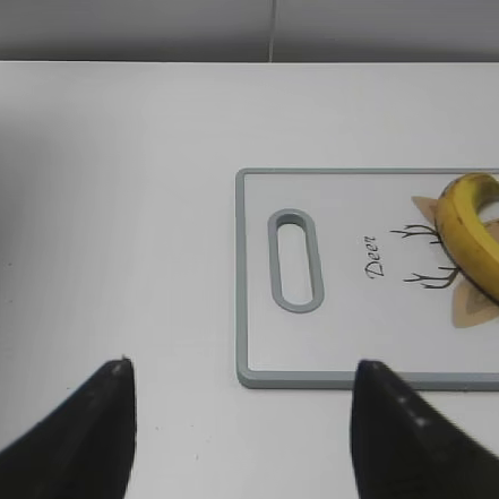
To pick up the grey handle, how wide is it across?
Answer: 42 mm
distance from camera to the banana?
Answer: 428 mm
